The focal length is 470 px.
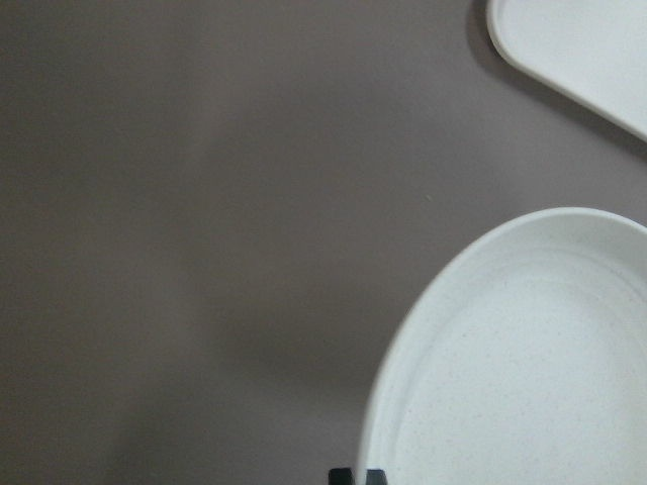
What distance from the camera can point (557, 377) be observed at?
0.20 metres

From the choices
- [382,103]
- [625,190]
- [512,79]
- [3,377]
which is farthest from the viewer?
[625,190]

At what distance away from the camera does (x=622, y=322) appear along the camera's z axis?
217 millimetres

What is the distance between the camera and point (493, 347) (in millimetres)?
195

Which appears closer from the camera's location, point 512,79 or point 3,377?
point 3,377

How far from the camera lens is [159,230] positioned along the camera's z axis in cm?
24.5

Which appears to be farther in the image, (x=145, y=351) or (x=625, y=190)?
(x=625, y=190)

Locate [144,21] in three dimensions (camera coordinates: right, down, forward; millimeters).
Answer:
(-91, -113, 238)

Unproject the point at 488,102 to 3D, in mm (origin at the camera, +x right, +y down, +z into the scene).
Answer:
(104, -90, 297)

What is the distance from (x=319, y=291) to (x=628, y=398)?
159 mm

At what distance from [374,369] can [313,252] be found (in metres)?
0.08

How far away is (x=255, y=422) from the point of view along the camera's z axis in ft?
0.87

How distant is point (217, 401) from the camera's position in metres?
0.26

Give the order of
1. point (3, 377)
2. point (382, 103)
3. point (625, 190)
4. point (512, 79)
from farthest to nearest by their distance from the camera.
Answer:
point (625, 190)
point (512, 79)
point (382, 103)
point (3, 377)

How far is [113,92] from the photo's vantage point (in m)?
0.23

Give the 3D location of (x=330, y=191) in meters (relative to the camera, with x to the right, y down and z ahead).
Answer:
(0.003, -0.031, 0.270)

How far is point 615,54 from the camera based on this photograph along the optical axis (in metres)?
0.32

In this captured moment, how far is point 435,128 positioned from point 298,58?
0.09 m

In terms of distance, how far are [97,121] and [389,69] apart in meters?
0.16

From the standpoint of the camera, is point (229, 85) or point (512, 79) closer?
point (229, 85)

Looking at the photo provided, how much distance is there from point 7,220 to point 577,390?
27.5cm

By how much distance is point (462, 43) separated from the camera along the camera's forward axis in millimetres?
289

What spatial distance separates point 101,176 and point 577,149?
0.976ft
